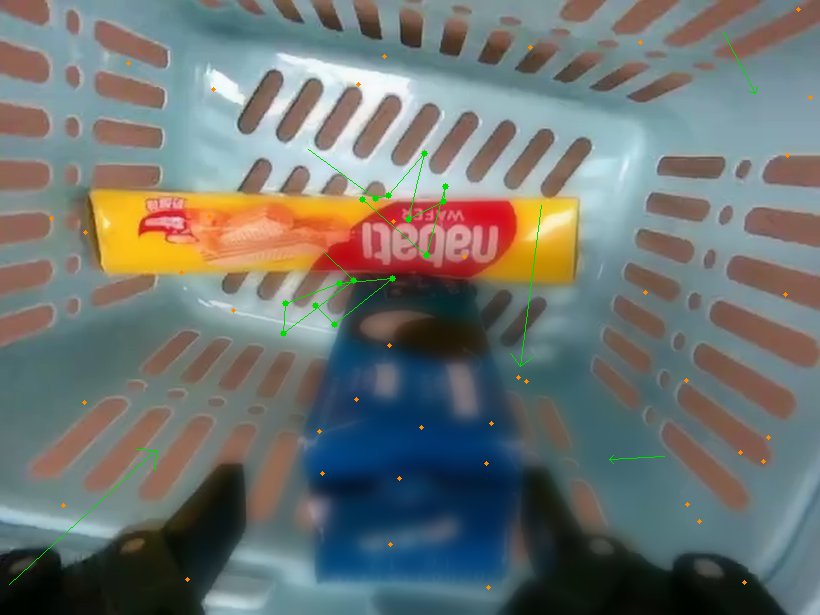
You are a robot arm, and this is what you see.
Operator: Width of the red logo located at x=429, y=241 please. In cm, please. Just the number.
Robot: 3
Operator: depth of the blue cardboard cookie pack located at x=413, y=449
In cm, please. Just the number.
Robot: 13
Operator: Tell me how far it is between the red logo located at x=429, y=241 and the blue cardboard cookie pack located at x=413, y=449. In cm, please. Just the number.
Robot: 9
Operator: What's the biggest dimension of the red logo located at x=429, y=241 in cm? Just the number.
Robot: 6
